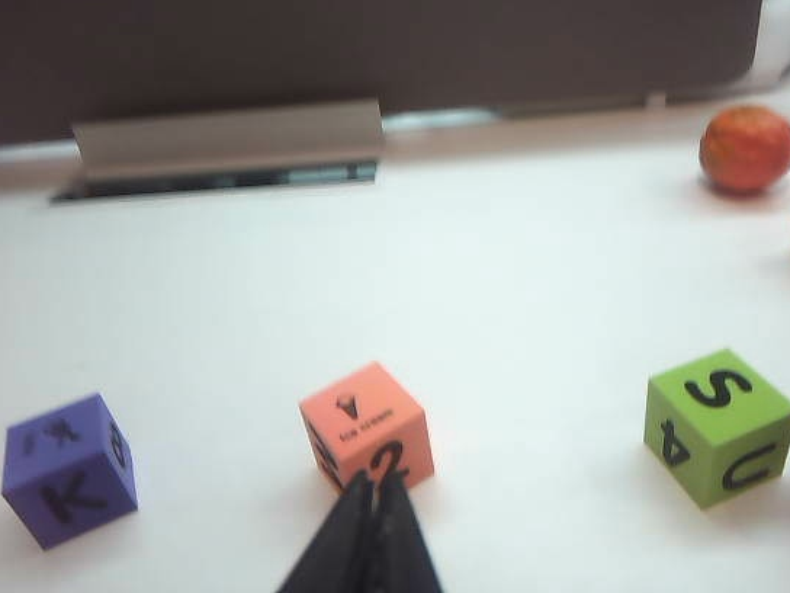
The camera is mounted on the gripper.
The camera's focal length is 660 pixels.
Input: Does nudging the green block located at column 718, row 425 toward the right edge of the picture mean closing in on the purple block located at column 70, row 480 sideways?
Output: no
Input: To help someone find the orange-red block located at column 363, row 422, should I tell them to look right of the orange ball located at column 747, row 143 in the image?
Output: no
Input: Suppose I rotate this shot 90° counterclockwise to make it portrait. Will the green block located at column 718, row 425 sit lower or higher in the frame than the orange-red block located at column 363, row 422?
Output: higher
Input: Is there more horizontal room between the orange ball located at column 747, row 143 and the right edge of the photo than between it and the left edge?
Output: no
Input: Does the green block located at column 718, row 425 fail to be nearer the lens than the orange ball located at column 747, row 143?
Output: no
